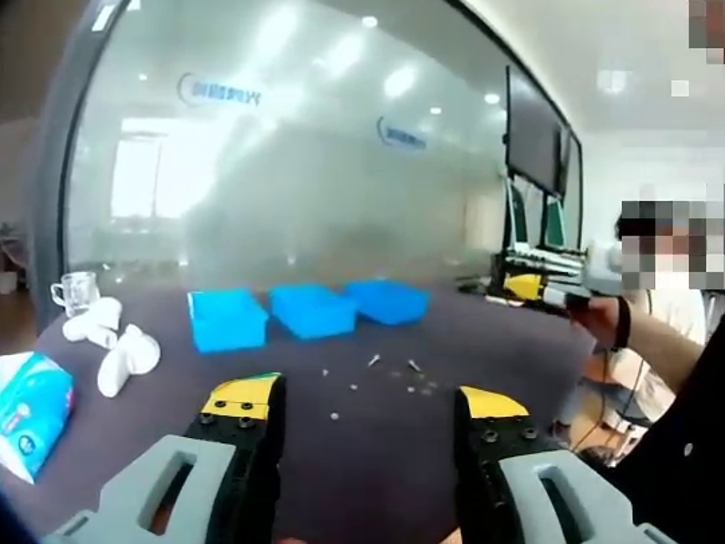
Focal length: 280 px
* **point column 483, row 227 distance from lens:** 134.1 centimeters
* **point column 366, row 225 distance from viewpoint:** 92.0 centimeters
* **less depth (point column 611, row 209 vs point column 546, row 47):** point column 546, row 47
